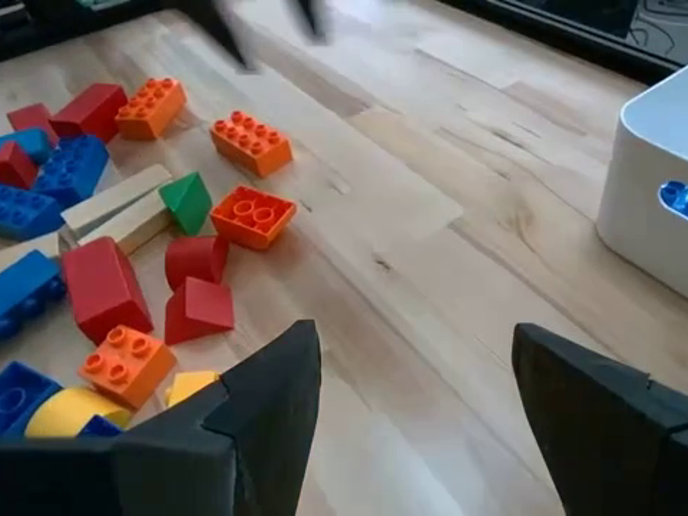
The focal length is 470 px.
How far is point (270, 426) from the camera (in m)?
0.07
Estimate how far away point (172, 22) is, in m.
0.57
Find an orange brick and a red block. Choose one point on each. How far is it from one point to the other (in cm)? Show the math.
Orange brick: at (131, 363), depth ≈ 23.5 cm
Red block: at (105, 293), depth ≈ 25.3 cm
Difference across the image ≈ 4.1 cm
Depth difference = 25.3 − 23.5 = 1.8 cm
Straight-line distance = √(difference across the image² + depth difference²) = √(4.1² + 1.8²) = 4.5 cm
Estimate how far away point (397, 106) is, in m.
0.41
